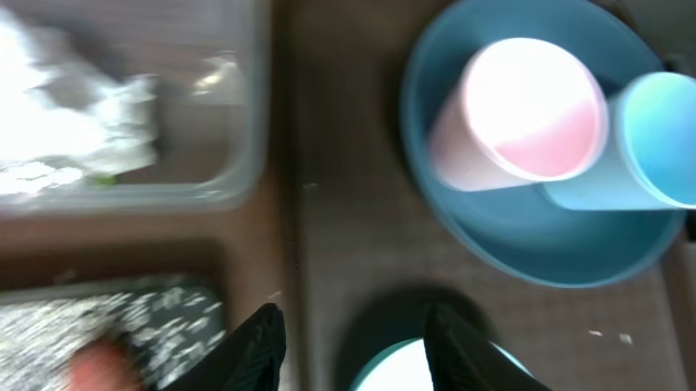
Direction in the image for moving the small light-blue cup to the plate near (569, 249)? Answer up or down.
Down.
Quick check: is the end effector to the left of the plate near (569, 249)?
Yes.
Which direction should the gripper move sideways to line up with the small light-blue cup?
Right.
